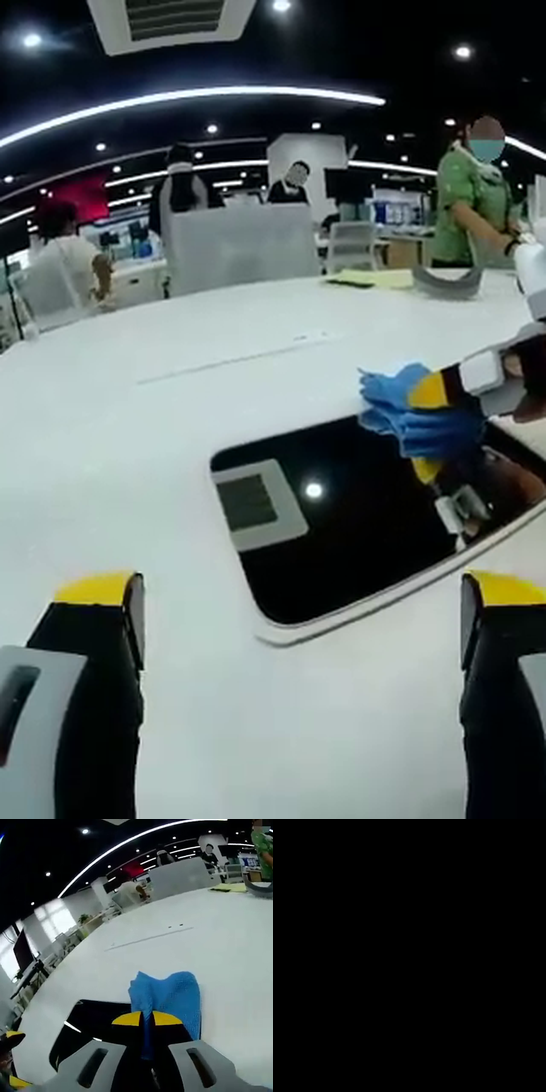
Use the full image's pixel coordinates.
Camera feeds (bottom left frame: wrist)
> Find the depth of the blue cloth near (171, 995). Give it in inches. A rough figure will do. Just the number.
5
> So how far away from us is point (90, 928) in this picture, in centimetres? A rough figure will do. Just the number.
330
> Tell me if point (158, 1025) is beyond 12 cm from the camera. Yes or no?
No.
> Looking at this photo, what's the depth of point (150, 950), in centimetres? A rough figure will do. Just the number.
27
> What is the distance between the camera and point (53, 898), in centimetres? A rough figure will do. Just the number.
367
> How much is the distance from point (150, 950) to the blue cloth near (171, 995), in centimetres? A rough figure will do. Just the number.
16
